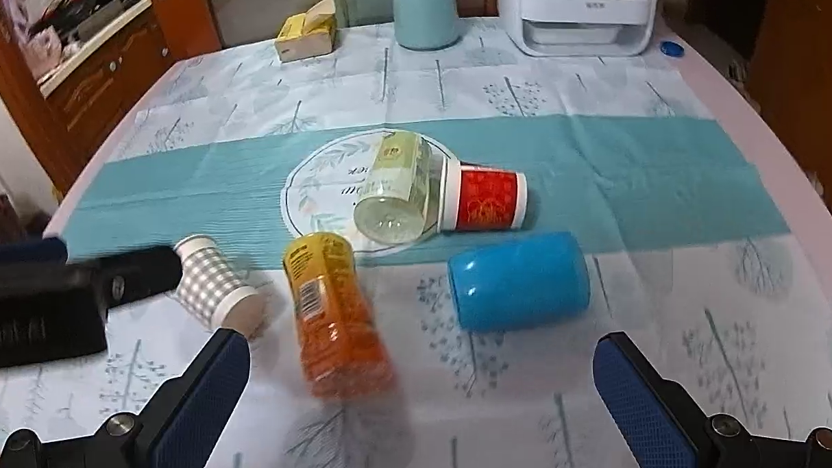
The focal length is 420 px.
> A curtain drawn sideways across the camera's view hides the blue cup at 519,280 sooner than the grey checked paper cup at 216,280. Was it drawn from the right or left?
Right
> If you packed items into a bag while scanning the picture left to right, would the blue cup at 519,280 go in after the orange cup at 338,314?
Yes
